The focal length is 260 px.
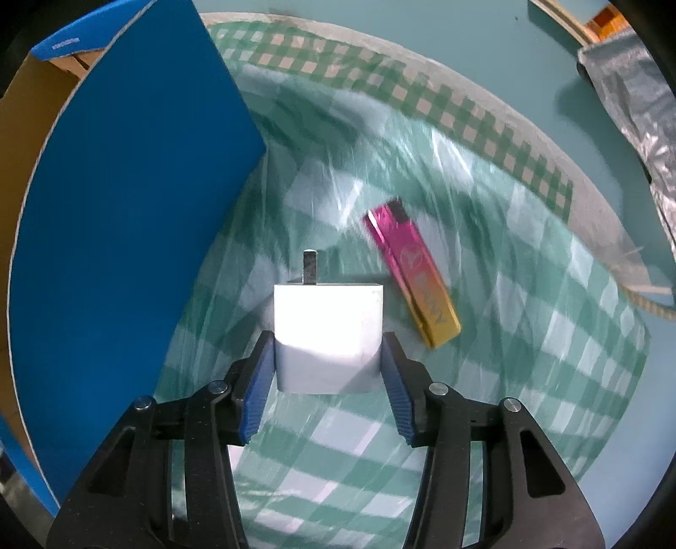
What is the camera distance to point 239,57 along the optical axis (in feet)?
1.501

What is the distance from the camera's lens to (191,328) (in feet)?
0.437

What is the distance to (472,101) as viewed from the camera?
1.409ft

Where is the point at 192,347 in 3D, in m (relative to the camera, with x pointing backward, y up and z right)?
(-0.133, -0.043, -0.078)

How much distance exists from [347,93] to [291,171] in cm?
6.0

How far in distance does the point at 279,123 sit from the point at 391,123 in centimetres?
6.4

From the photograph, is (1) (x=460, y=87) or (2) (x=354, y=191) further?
(1) (x=460, y=87)

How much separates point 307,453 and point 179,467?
109 millimetres

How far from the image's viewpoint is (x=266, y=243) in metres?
0.132

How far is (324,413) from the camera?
134 mm

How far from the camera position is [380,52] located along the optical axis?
424mm

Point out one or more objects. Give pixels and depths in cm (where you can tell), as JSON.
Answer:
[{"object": "white wall charger", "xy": [328, 333], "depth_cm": 10.9}, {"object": "silver foil bag", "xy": [629, 97]}]

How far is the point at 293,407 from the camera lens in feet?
0.439

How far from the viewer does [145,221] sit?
0.071 metres

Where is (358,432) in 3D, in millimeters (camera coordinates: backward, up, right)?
(-134, -95, 19)

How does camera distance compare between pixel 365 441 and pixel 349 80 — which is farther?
pixel 349 80

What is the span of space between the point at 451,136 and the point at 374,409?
0.541 meters
